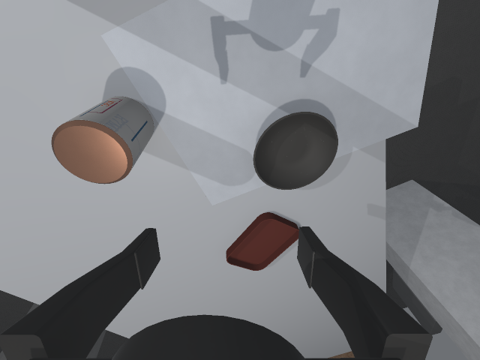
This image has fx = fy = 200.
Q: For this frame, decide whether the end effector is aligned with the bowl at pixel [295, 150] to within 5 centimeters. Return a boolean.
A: false
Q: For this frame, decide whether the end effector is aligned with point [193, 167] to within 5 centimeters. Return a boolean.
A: false
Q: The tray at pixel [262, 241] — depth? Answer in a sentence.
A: The camera is 49.0 centimeters from the tray.
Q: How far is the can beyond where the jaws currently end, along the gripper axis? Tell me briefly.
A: 8.7 centimeters forward.
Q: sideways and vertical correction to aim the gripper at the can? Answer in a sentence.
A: Correction is 12.8 centimeters to the left and 5.7 centimeters up.
